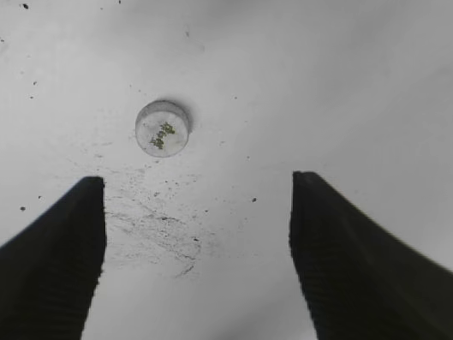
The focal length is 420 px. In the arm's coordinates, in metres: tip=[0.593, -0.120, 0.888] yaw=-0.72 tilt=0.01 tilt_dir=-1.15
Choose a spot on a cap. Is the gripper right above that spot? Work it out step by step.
Cap: pixel (162, 128)
Spot straight below the gripper: (194, 78)
Offset right in the image ≈ -0.017 m
Offset up in the image ≈ -0.023 m
Image right, in the arm's axes = (cos(yaw), sin(yaw)) = (cos(-0.72), sin(-0.72)) = (0.752, -0.659)
Image up, in the arm's axes = (-sin(yaw), cos(yaw)) = (0.659, 0.752)
Move = offset right × image right + offset up × image up = -0.017 × (0.752, -0.659) + (-0.023) × (0.659, 0.752) = (-0.028, -0.006) m
Goal = tip + move = (0.593, -0.120) + (-0.028, -0.006) = (0.565, -0.126) m
Length of the move = √((-0.028)² + (-0.006)²) = 0.029 m
Lined up (within 0.02 m)? 0.029 ≥ 0.02, so no
